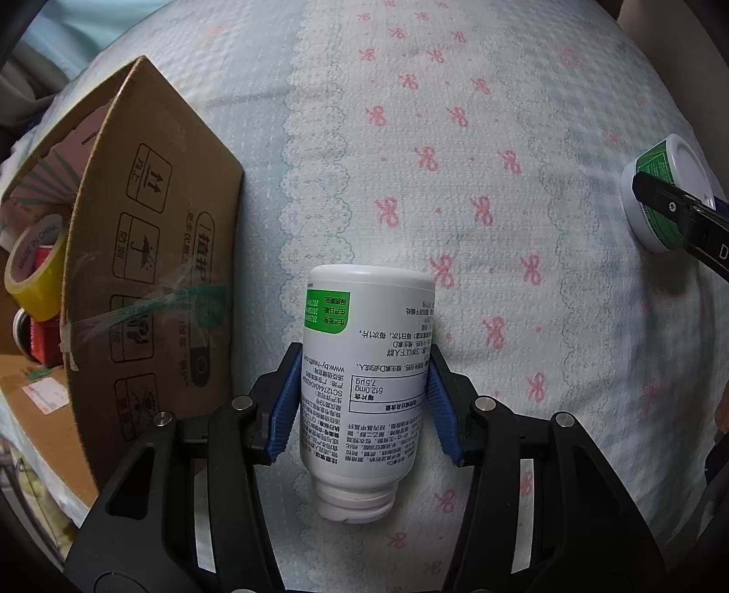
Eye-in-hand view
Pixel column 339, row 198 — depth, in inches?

~5.5 in

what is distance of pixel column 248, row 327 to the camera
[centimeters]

~13.7 cm

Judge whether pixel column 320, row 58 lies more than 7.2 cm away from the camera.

Yep

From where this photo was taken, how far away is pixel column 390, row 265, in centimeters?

~13.3 cm

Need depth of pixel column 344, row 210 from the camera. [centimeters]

~13.8 cm

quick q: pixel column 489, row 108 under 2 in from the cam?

Nope

